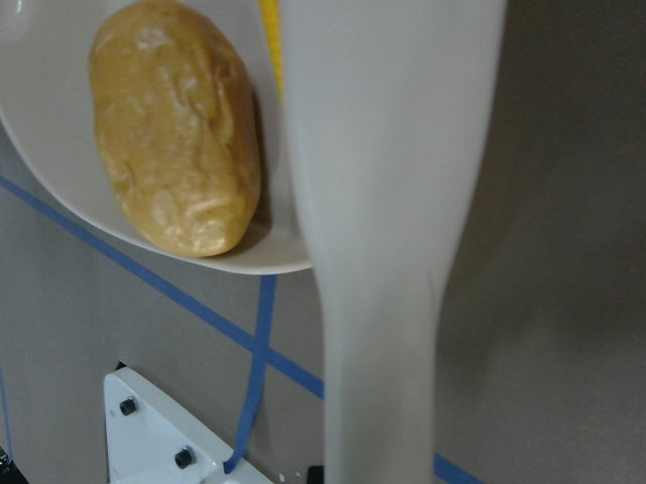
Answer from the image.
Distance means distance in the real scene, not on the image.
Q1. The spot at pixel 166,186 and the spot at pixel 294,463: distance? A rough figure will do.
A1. 16 cm

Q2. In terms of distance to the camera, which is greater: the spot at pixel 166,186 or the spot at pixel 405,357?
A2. the spot at pixel 166,186

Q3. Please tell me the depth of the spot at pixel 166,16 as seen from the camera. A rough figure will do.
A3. 16 cm

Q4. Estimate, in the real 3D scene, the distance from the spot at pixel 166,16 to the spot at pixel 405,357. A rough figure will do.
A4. 14 cm

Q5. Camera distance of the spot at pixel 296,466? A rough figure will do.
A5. 25 cm

